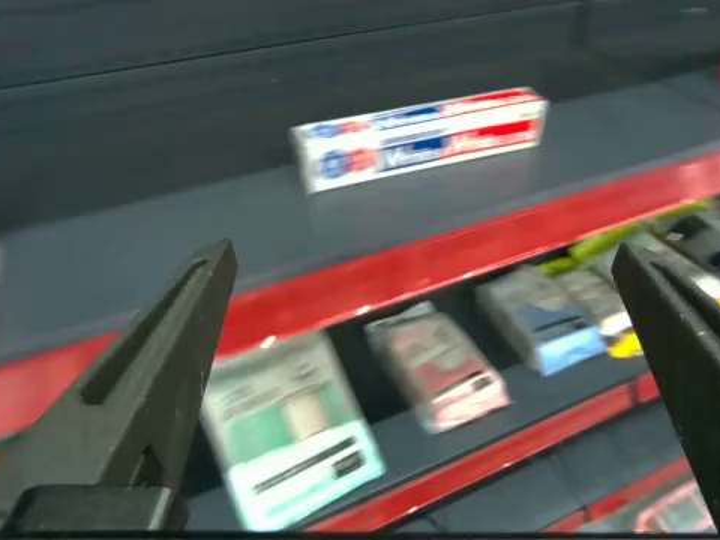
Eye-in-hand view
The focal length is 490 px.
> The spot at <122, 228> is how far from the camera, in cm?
Roughly 36.9 centimeters
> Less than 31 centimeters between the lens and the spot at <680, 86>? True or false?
False
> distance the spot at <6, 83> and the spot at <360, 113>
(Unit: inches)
Roughly 12.6 inches
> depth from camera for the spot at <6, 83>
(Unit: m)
Roughly 0.455 meters
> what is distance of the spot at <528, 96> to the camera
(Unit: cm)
Roughly 39.5 centimeters
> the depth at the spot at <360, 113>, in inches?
Roughly 19.6 inches
